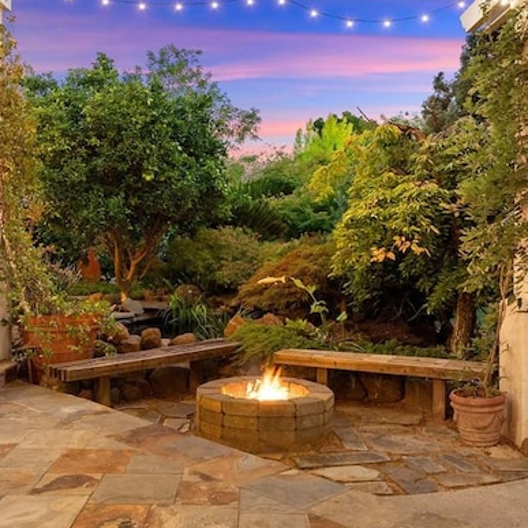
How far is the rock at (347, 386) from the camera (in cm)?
545.3
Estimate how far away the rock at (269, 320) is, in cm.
658.6
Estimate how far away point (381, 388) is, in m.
5.336
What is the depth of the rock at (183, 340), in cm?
628.7
